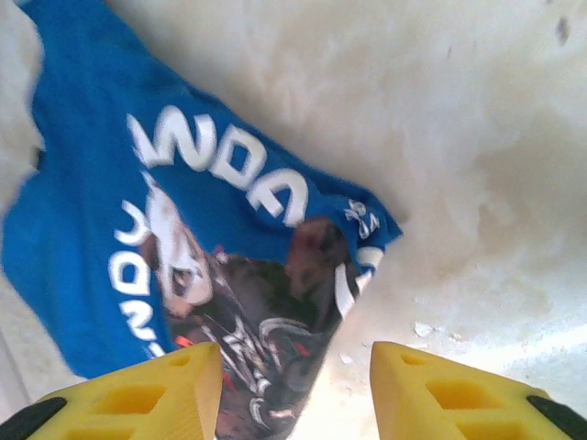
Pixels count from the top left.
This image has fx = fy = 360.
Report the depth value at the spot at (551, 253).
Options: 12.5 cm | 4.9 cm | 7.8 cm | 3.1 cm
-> 12.5 cm
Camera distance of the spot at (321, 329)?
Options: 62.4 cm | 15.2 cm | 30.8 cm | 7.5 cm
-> 15.2 cm
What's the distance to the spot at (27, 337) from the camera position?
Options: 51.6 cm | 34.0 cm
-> 51.6 cm
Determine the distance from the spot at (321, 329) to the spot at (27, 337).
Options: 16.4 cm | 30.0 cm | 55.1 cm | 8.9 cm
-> 55.1 cm
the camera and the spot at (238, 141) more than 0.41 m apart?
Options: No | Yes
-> No
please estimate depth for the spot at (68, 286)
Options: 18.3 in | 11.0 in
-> 11.0 in
